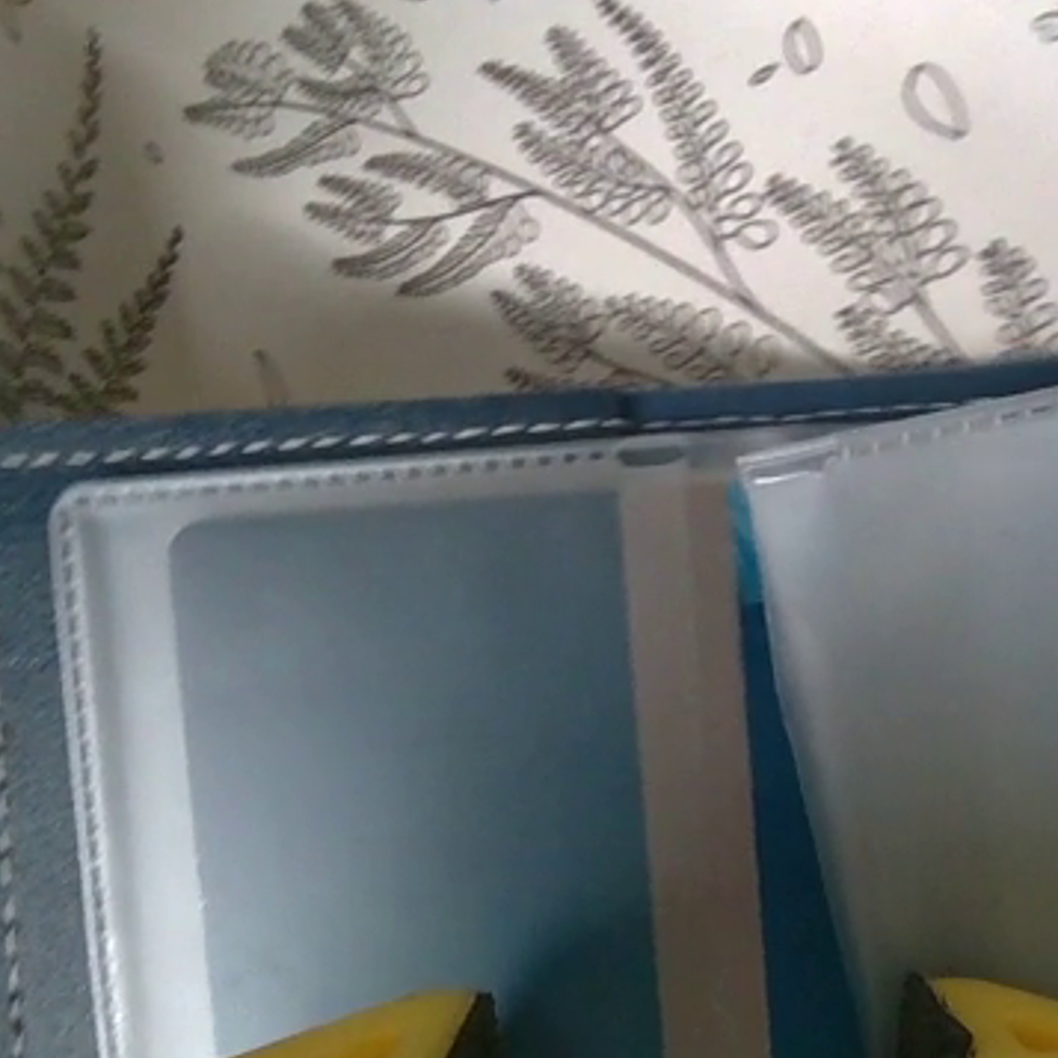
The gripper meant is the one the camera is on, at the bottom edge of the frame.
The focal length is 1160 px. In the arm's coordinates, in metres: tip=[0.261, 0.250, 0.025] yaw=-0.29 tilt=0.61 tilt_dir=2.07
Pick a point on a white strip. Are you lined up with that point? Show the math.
White strip: pixel (686, 748)
Where the gripper would land if lowered straight down: (704, 1036)
Gap right in the image ≈ -0.001 m
Gap up in the image ≈ 0.024 m
Image right, in the arm's axes = (cos(yaw), sin(yaw)) = (cos(-0.29), sin(-0.29)) = (0.958, -0.286)
Image up, in the arm's axes = (-sin(yaw), cos(yaw)) = (0.286, 0.958)
Move = gap right × image right + gap up × image up = -0.001 × (0.958, -0.286) + 0.024 × (0.286, 0.958) = (0.006, 0.023) m
Target = tip + move = (0.261, 0.250) + (0.006, 0.023) = (0.267, 0.273) m
Length of the move = √(0.006² + 0.023²) = 0.024 m
Lined up (within 0.02 m)? 0.024 ≥ 0.02, so no
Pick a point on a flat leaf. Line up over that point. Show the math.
Flat leaf: pixel (131, 777)
Where the gripper would land if lowered straight down: (704, 1036)
Gap right in the image ≈ -0.046 m
Gap up in the image ≈ 0.021 m
Image right, in the arm's axes = (cos(yaw), sin(yaw)) = (cos(-0.29), sin(-0.29)) = (0.958, -0.286)
Image up, in the arm's axes = (-sin(yaw), cos(yaw)) = (0.286, 0.958)
Move = gap right × image right + gap up × image up = -0.046 × (0.958, -0.286) + 0.021 × (0.286, 0.958) = (-0.038, 0.033) m
Target = tip + move = (0.261, 0.250) + (-0.038, 0.033) = (0.223, 0.283) m
Length of the move = √((-0.038)² + 0.033²) = 0.050 m
Lined up before the move (within 0.02 m)? 0.050 ≥ 0.02, so no
